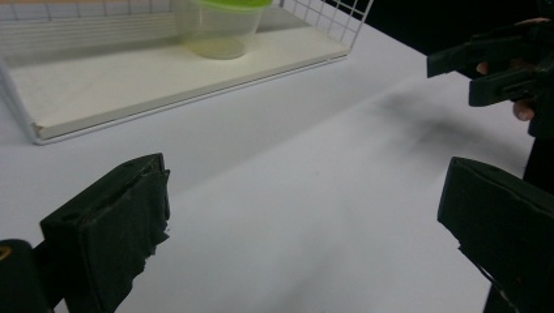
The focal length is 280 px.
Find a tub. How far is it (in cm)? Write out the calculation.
Location: (218, 30)
Opposite edges: (179, 29), (256, 29)
Apparent size = 256 − 179 = 77 px
Actual size ≈ 8.1 cm
Distance = focal length × actual size ÷ apparent size = 280 × 8.1 ÷ 77 = 29.5 cm
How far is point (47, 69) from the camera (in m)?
0.22
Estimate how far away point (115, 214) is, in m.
0.06
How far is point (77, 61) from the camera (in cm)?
24.0
